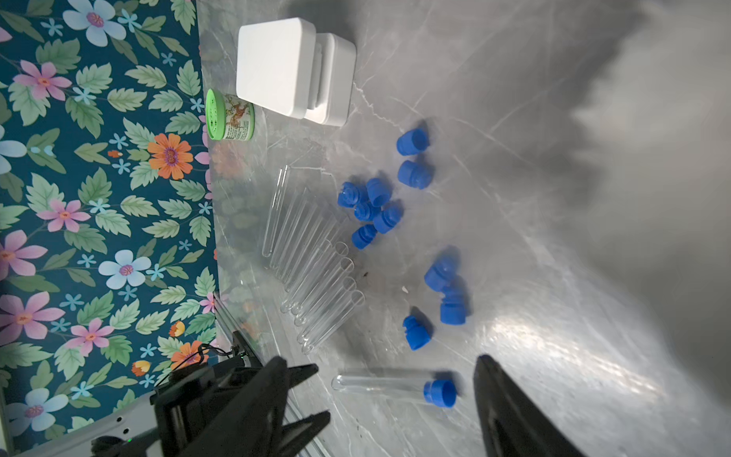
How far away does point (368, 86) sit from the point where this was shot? Approximately 21.6 centimetres.
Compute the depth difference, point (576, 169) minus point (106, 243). Approximately -51.0 centimetres.
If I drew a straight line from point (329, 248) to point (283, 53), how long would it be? Approximately 17.0 centimetres.
